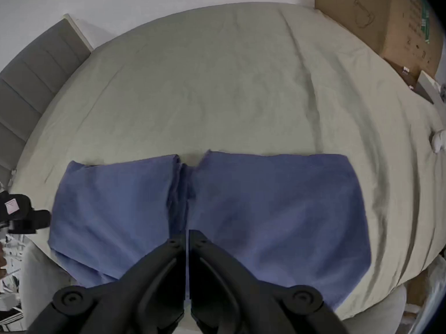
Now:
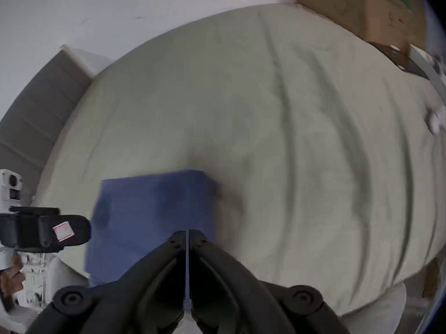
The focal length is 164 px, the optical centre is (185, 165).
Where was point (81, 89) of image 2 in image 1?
[77, 61]
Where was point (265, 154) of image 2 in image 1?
[293, 144]
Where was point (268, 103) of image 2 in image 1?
[293, 92]
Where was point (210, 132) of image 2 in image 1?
[229, 112]
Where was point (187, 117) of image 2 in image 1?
[200, 93]
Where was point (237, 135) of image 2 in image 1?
[261, 120]
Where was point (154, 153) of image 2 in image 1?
[157, 129]
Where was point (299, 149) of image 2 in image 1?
[328, 145]
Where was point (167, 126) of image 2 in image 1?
[174, 100]
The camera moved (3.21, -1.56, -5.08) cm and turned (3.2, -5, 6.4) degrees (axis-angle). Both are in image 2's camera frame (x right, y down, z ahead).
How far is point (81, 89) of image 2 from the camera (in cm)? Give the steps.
In image 1: (77, 61)
Lens distortion: too large to triangulate
Depth by eye ~ 91.3 cm
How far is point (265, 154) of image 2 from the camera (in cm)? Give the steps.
In image 1: (293, 144)
Lens distortion: too large to triangulate
Depth by eye ~ 21.4 cm
